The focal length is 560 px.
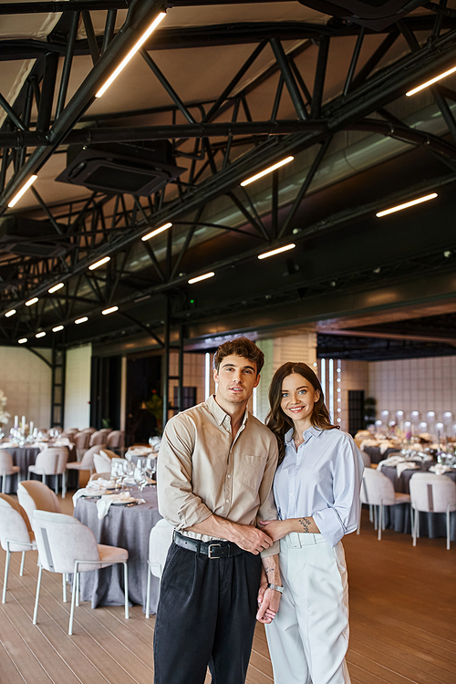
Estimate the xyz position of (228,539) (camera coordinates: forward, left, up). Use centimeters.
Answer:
(219, 0, -78)

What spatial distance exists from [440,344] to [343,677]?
17.1 meters

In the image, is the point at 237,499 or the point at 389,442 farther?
the point at 389,442

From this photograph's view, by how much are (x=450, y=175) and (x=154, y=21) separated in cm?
413

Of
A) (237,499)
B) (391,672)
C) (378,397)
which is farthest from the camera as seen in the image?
(378,397)

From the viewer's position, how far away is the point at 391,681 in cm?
350

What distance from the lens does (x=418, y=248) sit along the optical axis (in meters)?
8.59

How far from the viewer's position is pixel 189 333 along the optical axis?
1492 centimetres

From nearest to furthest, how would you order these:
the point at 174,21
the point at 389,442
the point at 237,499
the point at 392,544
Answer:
the point at 237,499 < the point at 174,21 < the point at 392,544 < the point at 389,442

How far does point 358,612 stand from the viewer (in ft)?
15.4

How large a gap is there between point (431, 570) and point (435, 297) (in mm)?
4294

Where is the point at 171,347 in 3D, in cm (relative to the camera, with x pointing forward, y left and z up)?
(1519, 156, -16)

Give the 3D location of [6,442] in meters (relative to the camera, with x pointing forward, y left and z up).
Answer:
(11.99, 4.77, -2.17)

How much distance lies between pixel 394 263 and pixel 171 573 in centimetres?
742

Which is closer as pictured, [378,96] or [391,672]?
[391,672]

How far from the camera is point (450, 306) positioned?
355 inches

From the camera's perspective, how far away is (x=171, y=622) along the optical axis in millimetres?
2170

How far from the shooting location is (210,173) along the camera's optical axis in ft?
30.5

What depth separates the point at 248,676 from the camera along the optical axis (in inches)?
142

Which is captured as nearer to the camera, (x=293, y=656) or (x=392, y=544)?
(x=293, y=656)

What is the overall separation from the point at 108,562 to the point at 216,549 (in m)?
2.54

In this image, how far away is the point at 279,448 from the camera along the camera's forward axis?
259cm

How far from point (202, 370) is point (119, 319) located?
11.7ft
